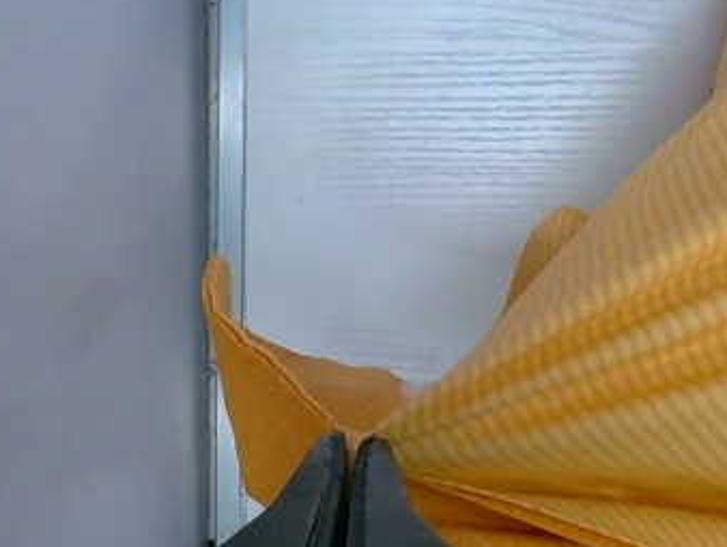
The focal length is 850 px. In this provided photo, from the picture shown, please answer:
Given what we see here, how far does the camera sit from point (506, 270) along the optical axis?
0.34m

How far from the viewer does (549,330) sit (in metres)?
0.15

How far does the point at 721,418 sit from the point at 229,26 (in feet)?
0.89

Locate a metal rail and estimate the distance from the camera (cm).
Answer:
(218, 153), 36.2 cm

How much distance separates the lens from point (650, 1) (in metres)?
0.32

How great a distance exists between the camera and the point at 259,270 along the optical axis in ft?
1.16

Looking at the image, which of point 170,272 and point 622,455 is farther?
point 170,272

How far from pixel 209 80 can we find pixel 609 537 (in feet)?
0.90

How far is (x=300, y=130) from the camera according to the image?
0.34 m

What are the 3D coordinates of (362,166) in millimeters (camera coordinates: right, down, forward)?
(0, -42, 342)

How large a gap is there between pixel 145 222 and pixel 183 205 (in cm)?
3.2

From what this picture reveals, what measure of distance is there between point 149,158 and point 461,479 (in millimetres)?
242

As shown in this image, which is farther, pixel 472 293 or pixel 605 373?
pixel 472 293

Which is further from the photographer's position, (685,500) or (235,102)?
(235,102)

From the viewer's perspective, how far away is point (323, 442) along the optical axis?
137 millimetres

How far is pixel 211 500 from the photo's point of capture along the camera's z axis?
0.40 meters

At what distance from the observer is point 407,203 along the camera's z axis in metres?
0.34

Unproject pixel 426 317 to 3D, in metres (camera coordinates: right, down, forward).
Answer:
(0.026, 0.019, 0.344)
